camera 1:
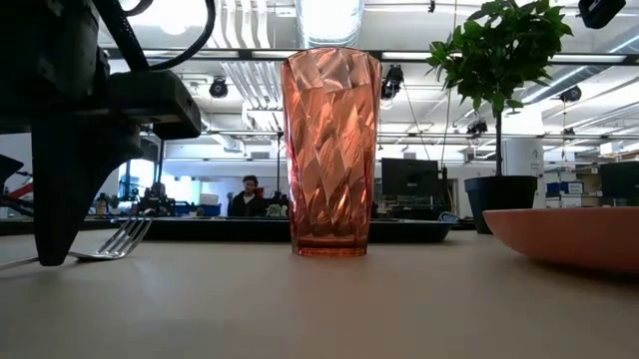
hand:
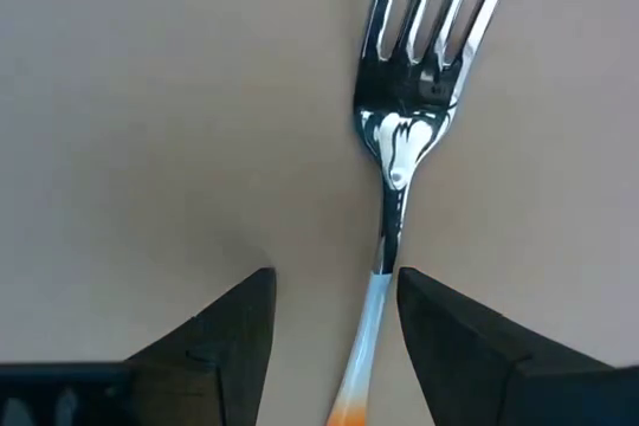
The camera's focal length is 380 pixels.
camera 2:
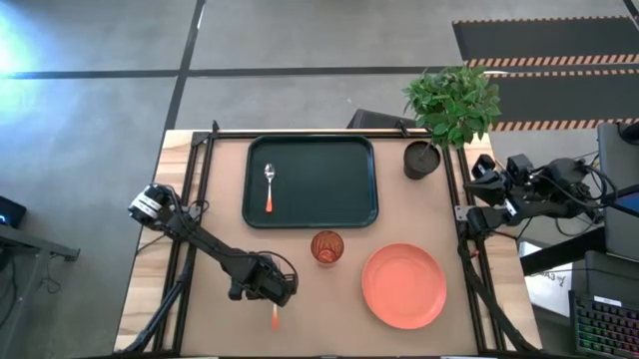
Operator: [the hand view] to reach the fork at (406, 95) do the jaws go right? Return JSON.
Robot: {"estimate": true}
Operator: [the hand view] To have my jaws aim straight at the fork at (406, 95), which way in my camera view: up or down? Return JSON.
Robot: {"estimate": "up"}
